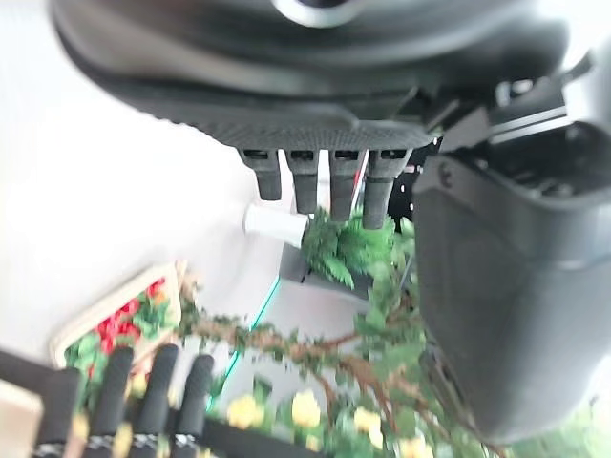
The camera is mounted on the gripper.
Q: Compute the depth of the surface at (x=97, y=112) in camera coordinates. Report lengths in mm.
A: 742
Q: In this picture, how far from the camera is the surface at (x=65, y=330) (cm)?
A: 80.4
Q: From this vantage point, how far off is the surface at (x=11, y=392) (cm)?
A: 26.0
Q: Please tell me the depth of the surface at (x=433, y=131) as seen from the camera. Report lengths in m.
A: 0.066
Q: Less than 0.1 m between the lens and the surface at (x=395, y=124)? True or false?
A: true
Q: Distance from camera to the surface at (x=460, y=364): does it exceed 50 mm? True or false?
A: true
